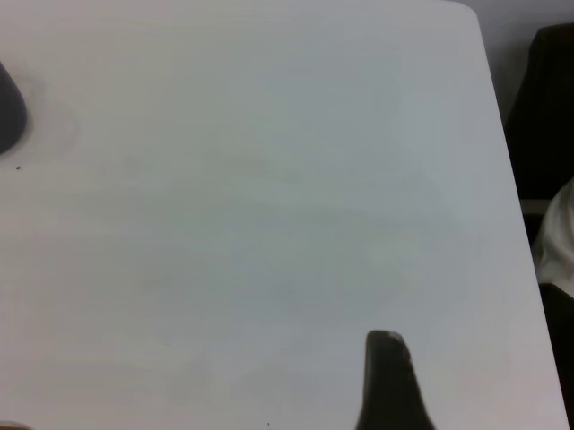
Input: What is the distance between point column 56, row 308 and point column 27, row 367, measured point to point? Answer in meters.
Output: Approx. 0.054 m.
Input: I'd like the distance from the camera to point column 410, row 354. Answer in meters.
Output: Approx. 0.488 m.
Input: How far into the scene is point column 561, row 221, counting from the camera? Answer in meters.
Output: Approx. 0.820 m.
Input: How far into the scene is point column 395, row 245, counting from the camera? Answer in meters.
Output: Approx. 0.546 m.
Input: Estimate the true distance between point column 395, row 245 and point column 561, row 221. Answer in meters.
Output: Approx. 0.409 m.
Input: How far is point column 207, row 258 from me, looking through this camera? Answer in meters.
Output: Approx. 0.522 m.
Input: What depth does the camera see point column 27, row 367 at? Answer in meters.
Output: Approx. 0.457 m.
